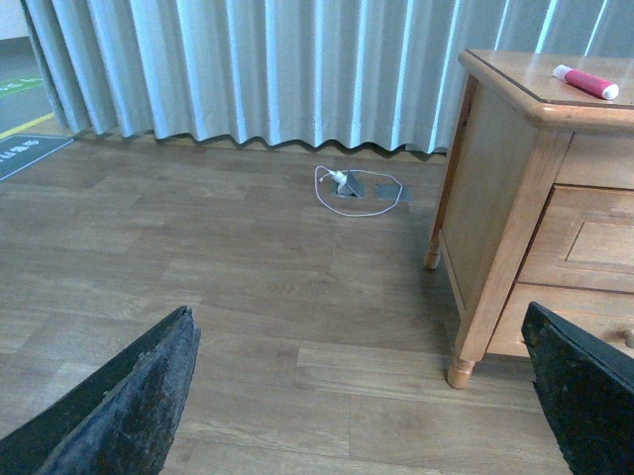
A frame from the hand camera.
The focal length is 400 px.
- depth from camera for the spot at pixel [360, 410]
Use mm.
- 683 millimeters
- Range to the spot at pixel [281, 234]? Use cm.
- 114.1 centimeters
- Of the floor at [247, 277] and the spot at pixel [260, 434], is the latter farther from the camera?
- No
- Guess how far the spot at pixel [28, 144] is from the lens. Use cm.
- 162.5 centimeters
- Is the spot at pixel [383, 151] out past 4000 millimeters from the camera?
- No
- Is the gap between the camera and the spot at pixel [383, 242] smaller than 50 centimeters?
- No
